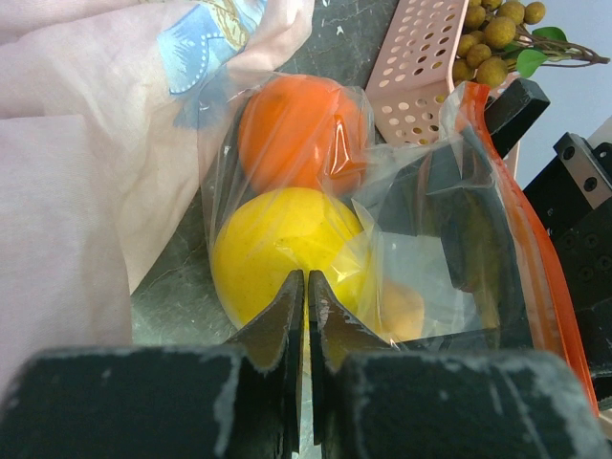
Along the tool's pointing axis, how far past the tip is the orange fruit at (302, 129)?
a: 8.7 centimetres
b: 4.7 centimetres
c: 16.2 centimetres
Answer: a
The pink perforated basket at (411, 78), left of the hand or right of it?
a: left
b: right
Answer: b
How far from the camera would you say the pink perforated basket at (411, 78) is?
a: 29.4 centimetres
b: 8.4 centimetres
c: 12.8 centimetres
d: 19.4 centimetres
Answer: a
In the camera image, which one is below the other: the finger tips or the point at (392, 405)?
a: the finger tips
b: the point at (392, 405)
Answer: b
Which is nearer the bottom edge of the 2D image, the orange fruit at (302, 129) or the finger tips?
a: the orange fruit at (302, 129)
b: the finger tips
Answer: b
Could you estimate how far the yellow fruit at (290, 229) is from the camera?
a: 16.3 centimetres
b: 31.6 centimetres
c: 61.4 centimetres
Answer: a
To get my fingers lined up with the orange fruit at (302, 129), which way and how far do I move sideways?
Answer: 0.2 centimetres to the left
